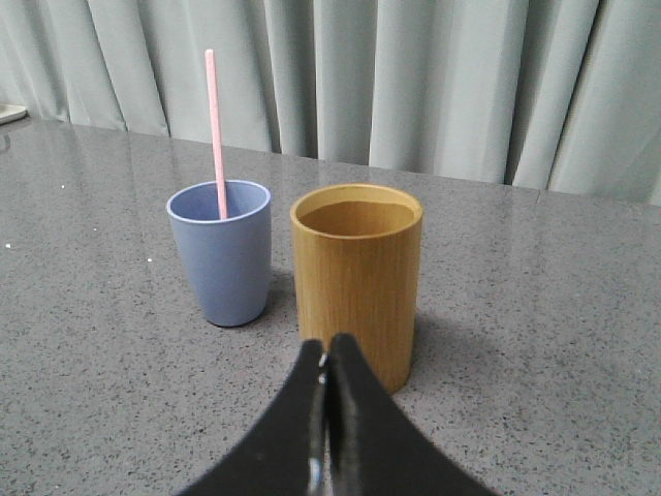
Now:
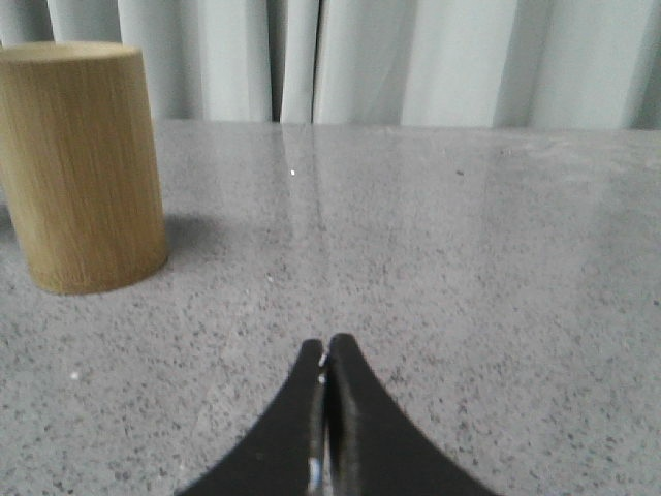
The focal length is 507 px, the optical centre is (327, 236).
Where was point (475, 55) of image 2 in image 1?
out of view
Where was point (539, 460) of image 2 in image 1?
out of view
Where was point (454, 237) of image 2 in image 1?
out of view
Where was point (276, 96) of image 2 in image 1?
[512, 159]
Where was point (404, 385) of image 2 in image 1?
out of view
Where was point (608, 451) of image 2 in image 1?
out of view
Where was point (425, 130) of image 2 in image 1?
out of view
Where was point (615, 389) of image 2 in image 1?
out of view
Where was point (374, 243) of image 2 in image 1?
[618, 398]
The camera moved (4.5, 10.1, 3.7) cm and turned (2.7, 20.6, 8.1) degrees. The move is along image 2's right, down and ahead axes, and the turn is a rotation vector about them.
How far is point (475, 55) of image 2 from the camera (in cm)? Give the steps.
In image 1: out of view, so can't triangulate
Depth by eye ≈ 62.0 cm
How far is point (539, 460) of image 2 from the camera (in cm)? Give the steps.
In image 1: out of view, so can't triangulate
Depth by eye ≈ 19.1 cm
